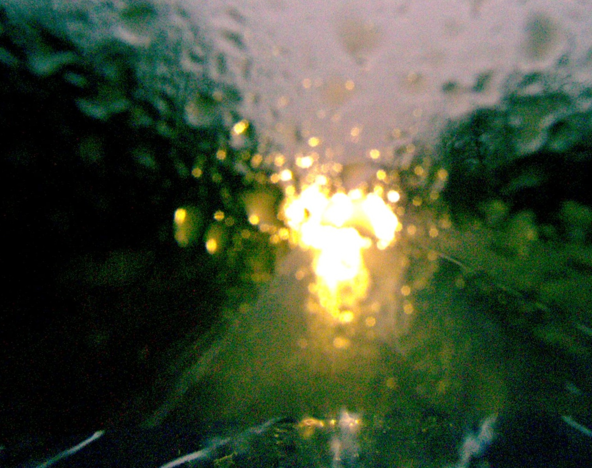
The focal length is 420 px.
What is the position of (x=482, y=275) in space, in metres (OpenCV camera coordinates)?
(3.87, 0.86, 8.39)

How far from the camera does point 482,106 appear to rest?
48871 mm

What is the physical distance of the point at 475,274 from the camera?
8638 millimetres

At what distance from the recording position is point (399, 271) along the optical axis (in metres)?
9.07

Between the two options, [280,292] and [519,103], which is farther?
[519,103]

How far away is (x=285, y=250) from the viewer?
592 inches

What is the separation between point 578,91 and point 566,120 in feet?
12.1

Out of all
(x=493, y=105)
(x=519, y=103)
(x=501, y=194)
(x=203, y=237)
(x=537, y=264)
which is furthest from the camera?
(x=493, y=105)

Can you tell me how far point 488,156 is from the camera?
152 feet

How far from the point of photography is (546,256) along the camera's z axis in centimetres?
1017

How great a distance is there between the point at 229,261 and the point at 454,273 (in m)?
6.18

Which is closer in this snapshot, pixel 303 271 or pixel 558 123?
pixel 303 271

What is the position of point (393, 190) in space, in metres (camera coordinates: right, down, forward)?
(16.38, -7.32, 68.82)

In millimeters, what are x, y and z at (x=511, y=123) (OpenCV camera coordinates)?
(20890, -10594, 37892)

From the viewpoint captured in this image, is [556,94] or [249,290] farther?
[556,94]

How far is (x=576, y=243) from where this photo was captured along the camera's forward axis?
490 inches

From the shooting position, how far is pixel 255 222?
3242 cm

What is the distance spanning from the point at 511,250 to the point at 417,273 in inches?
168

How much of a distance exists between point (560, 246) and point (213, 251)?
12536 millimetres

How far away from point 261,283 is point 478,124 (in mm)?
45321

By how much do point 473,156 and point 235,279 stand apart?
1706 inches

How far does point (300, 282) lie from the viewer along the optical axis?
8.91 meters

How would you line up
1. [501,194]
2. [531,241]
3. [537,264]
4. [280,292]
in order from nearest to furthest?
[280,292]
[537,264]
[531,241]
[501,194]
